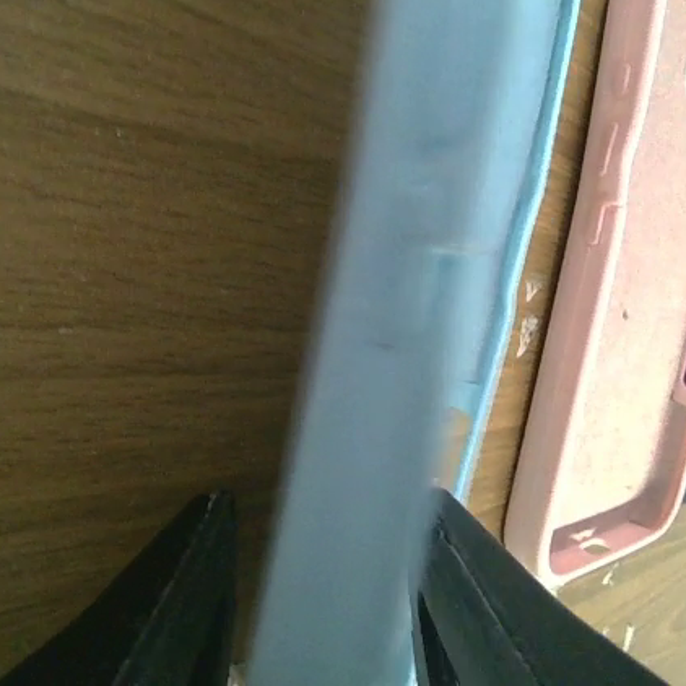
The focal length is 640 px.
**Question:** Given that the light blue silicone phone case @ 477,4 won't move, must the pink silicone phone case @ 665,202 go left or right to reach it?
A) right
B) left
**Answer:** B) left

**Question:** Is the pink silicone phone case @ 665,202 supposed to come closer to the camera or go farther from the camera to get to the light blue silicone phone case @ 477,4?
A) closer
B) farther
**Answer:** A) closer

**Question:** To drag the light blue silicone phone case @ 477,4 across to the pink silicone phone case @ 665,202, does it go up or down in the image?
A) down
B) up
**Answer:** A) down

